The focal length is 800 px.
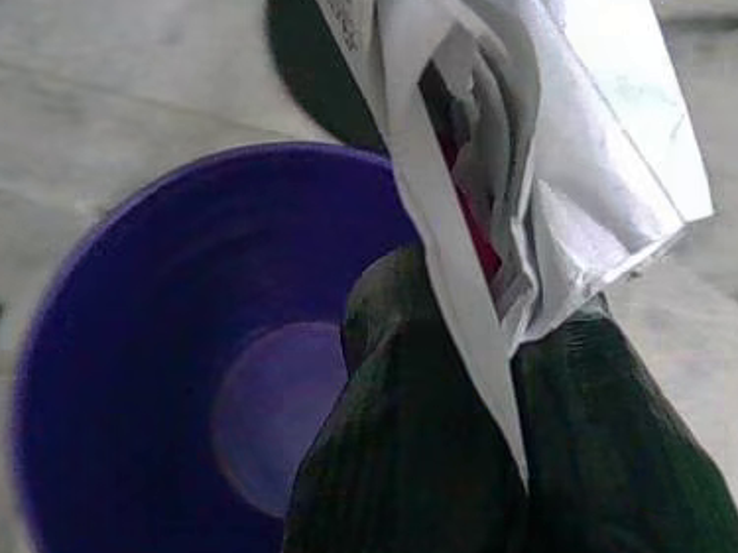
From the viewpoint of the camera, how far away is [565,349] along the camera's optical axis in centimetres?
6.5

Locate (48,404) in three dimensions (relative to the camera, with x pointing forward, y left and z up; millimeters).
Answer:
(382, 149, -59)

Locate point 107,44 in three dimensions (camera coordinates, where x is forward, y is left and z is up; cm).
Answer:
(73.1, 23.7, 21.1)

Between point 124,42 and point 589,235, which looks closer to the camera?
point 589,235

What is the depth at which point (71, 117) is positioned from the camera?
714 millimetres

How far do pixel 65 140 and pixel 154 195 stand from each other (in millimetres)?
357

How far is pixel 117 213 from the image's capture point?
39.0cm

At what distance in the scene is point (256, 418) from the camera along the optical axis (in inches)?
26.06

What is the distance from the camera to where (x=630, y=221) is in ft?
0.23

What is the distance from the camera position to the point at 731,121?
2.485 feet

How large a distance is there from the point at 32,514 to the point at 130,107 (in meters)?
0.45

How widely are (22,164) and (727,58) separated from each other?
0.67 m

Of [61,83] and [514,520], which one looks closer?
[514,520]

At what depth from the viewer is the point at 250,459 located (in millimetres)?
651

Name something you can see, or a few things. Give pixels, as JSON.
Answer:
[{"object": "purple bin", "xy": [152, 416]}, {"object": "crumpled paper", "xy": [520, 40]}]

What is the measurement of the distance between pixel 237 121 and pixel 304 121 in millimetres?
60

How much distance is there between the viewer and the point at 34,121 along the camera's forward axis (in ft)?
2.33
